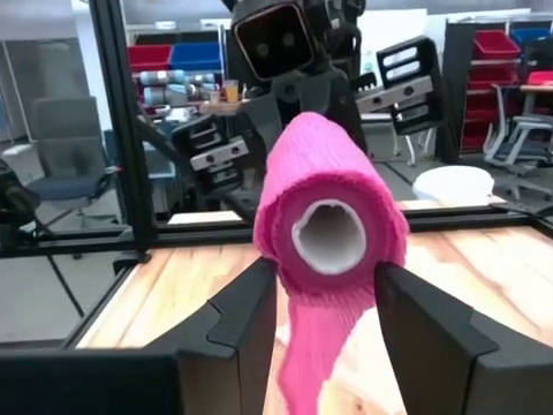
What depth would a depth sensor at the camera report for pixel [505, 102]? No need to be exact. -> Maybe 11 ft.
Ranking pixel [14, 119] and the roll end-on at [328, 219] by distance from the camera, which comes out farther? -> That would be pixel [14, 119].
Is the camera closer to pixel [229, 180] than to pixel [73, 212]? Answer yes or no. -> Yes
